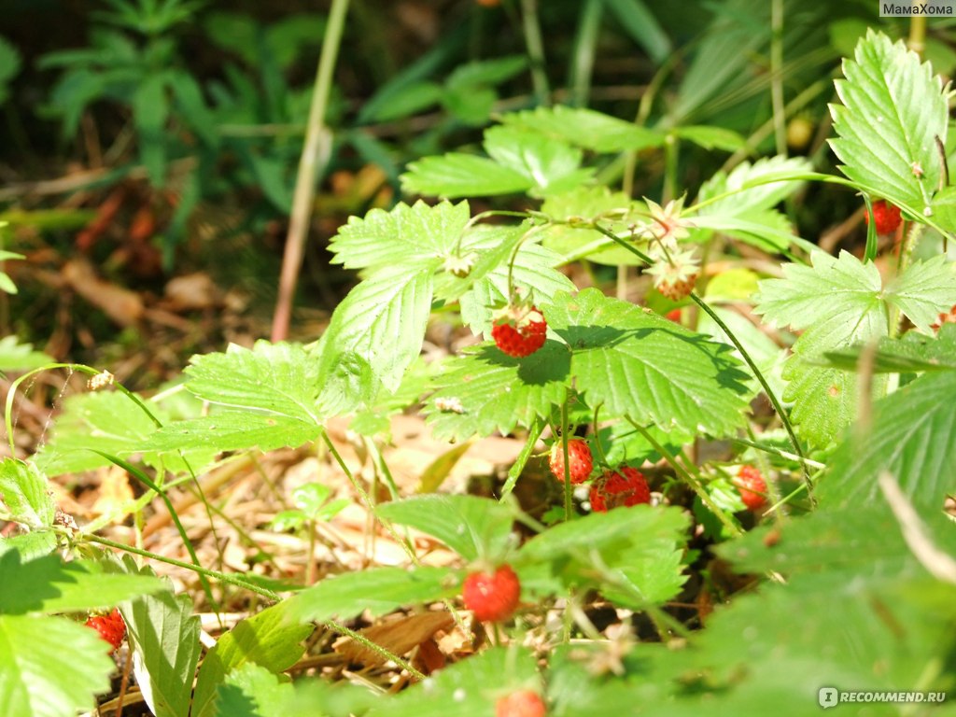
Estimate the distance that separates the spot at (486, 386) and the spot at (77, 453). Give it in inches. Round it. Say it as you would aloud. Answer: Five inches
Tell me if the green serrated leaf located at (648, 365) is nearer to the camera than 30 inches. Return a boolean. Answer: True
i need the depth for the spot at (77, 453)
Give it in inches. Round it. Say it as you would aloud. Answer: Fifteen inches
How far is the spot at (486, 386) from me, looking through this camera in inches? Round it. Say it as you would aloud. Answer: Twelve inches
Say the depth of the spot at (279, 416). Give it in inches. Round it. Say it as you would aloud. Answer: Thirteen inches
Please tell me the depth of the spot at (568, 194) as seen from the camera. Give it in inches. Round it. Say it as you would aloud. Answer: Sixteen inches
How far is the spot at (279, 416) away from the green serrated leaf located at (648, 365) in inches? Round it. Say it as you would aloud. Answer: Four inches
